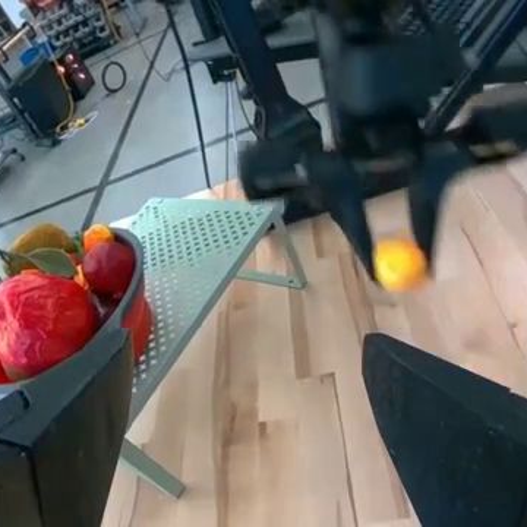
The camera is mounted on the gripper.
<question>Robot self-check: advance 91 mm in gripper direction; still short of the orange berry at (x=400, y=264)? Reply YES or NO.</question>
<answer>YES</answer>
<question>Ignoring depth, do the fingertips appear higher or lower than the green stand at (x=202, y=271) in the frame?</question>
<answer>lower</answer>
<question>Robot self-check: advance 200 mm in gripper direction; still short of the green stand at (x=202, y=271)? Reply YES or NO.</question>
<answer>YES</answer>
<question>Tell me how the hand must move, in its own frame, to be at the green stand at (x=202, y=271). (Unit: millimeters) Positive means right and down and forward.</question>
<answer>[-15, 123, 383]</answer>
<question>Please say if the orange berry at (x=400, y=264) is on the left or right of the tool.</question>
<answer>right</answer>
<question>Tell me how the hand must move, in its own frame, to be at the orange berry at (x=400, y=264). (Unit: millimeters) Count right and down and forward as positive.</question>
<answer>[106, 40, 173]</answer>
